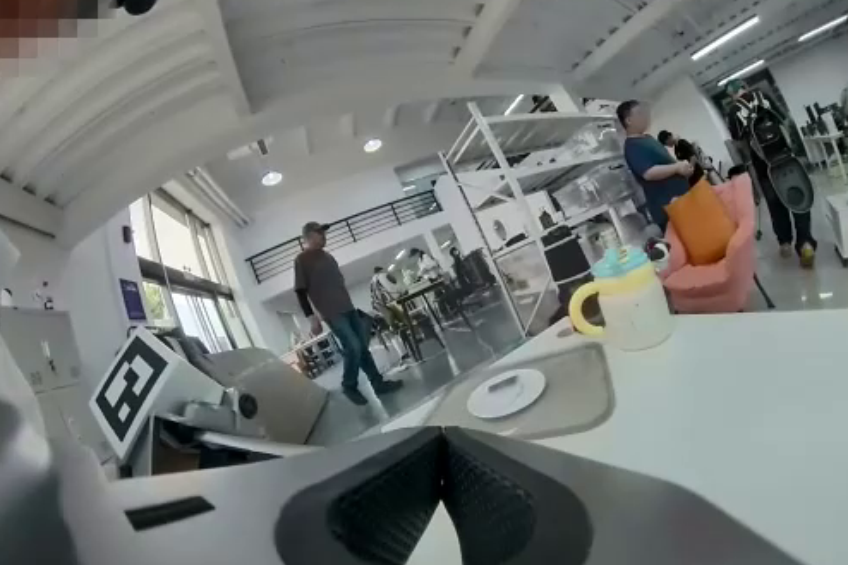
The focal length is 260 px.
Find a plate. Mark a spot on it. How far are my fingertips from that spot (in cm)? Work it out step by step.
Where the fingertips would meet: at (436, 416), depth ≈ 10.7 cm
Plate: at (500, 397), depth ≈ 45.6 cm
Ahead = object depth - fingertip depth = 45.6 - 10.7 = 34.9 cm
Right of the fingertips ≈ 9.4 cm
Down from the fingertips ≈ 13.9 cm
Total distance = √(ahead² + right² + down²) = √(34.9² + 9.4² + 13.9²) = 38.7 cm
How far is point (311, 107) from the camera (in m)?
1.51
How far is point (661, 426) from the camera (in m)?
0.23
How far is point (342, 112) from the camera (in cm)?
163.8
